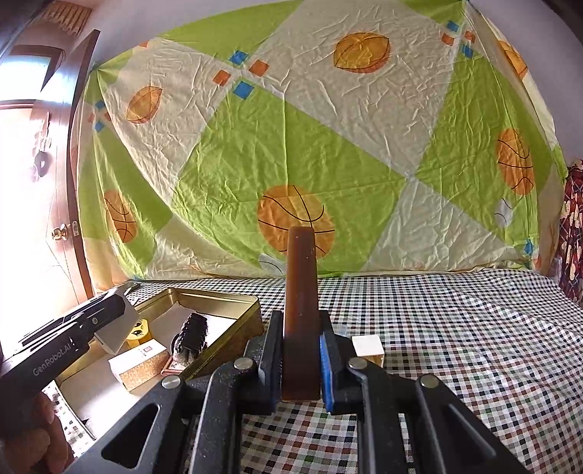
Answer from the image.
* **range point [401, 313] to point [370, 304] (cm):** 6.1
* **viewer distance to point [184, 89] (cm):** 46.1
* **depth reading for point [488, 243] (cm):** 39.5
